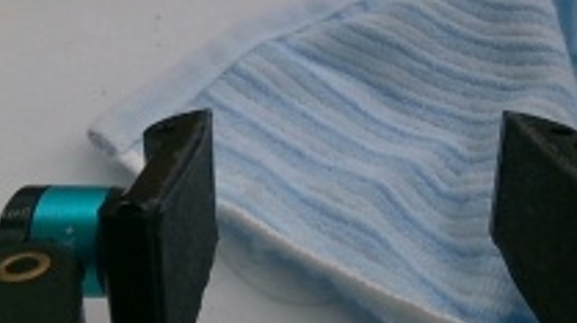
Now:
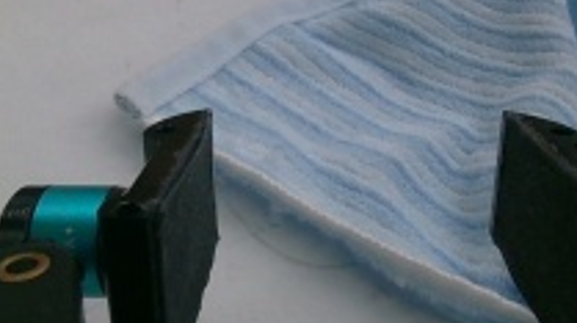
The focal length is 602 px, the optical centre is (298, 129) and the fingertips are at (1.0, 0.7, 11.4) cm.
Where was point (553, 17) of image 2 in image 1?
[542, 28]
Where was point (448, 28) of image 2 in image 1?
[435, 41]
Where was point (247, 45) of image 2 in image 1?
[227, 66]
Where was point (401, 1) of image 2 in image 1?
[386, 13]
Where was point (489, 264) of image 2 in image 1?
[480, 296]
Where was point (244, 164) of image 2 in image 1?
[224, 200]
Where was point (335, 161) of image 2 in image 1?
[319, 190]
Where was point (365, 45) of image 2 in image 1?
[351, 61]
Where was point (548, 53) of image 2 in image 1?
[537, 66]
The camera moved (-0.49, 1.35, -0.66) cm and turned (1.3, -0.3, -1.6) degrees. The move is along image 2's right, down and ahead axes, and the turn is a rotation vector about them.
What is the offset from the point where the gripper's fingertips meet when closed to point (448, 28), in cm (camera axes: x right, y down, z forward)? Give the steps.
Match in image 1: (435, 41)
Lens distortion: small
Without the rotation = (435, 41) rotated by (-1.3, 0.3, 1.6) degrees = (440, 59)
Parallax in y = 59 - 28 = 31 px
Pixels from centre = 59 - 129 = -70 px
Depth = (focal length × move down - pixels from centre × move ahead) / parallax = (602 × 1.35 - (-70) × (-0.66)) / 31 = (812.7 - 46.2) / 31 = 766.5 / 31 = 24.7 cm
Right of the camera = (x - centre x) × depth / focal length = (448 - 298) × 24.7 / 602 = 6.2 cm
Down from the camera = (y - centre y) × depth / focal length = (28 - 129) × 24.7 / 602 = -4.1 cm
From the fingertips = (right, down, depth) - fingertips = (6.2, -4.1, 24.7) - (1.0, 0.7, 11.4) = (5.2, -4.8, 13.3) cm
Between the fingers? no
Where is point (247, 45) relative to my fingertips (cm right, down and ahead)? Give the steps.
Match in image 1: (227, 66)
Lens distortion: small
Without the rotation = (227, 66) rotated by (-1.3, 0.3, 1.6) degrees = (232, 78)
Parallax in y = 78 - 45 = 33 px
Pixels from centre = 78 - 129 = -51 px
Depth = (focal length × move down - pixels from centre × move ahead) / parallax = (602 × 1.35 - (-51) × (-0.66)) / 33 = (812.7 - 33.66) / 33 = 779.04 / 33 = 23.6 cm
Right of the camera = (x - centre x) × depth / focal length = (247 - 298) × 23.6 / 602 = -2.0 cm
Down from the camera = (y - centre y) × depth / focal length = (45 - 129) × 23.6 / 602 = -3.3 cm
From the fingertips = (right, down, depth) - fingertips = (-2.0, -3.3, 23.6) - (1.0, 0.7, 11.4) = (-3.0, -4.0, 12.2) cm
Between the fingers? no
